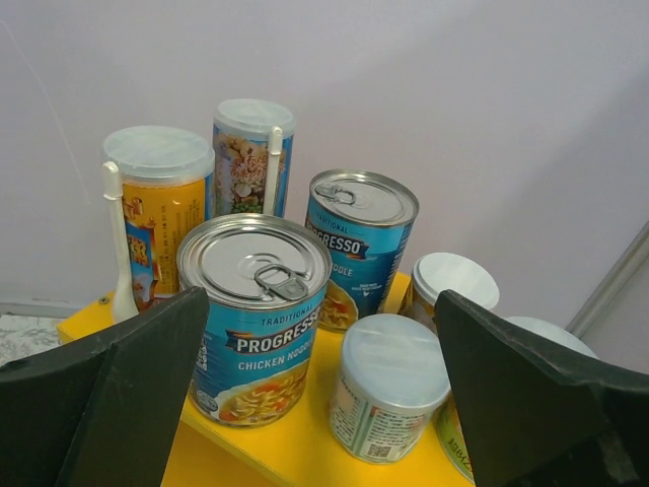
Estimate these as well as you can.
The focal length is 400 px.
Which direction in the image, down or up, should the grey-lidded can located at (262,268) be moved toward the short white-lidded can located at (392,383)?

Down

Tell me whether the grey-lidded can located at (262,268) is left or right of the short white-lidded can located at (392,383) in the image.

Left

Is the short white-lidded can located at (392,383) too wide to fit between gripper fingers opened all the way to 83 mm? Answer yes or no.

No

